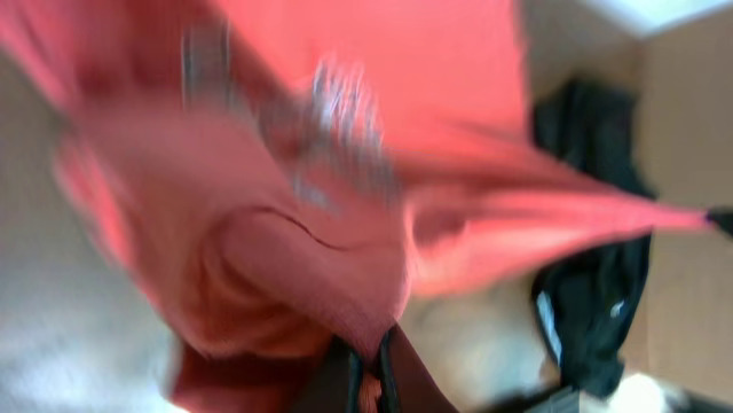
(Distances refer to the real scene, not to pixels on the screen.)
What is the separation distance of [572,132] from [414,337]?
0.475 metres

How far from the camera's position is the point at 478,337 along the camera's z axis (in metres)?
0.532

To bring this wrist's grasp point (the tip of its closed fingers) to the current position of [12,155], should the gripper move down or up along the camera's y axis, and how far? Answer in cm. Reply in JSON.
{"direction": "up", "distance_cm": 7.0}

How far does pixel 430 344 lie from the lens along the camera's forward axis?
480 mm

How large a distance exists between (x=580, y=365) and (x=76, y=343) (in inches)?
27.62

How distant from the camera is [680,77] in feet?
2.641

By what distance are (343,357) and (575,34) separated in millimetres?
810

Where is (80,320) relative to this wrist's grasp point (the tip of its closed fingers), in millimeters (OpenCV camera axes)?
(-219, 53, 185)

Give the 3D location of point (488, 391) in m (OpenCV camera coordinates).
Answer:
(0.175, 0.272, 0.545)

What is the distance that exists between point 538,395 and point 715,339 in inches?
16.90

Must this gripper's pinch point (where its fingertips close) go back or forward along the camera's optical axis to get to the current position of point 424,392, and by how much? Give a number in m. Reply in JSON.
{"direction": "back", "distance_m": 0.036}

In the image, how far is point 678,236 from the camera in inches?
30.88

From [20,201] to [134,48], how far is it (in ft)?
0.453

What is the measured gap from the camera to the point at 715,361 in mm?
734

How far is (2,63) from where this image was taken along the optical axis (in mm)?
258

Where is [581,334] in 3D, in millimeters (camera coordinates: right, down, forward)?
(347, 208, 605)

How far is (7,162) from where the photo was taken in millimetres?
259

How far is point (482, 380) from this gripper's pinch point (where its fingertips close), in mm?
520

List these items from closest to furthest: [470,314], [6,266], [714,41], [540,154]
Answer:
[6,266] → [470,314] → [540,154] → [714,41]

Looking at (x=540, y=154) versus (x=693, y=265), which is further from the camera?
(x=693, y=265)

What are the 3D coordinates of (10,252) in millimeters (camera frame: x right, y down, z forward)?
(-252, 32, 259)

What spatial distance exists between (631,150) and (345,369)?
915mm

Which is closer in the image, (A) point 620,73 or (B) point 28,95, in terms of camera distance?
(B) point 28,95

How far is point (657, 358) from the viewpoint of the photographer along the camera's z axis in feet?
2.671

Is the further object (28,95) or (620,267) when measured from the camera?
(620,267)

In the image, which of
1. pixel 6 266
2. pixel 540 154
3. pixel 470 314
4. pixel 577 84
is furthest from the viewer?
pixel 577 84

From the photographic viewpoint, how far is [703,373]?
749mm
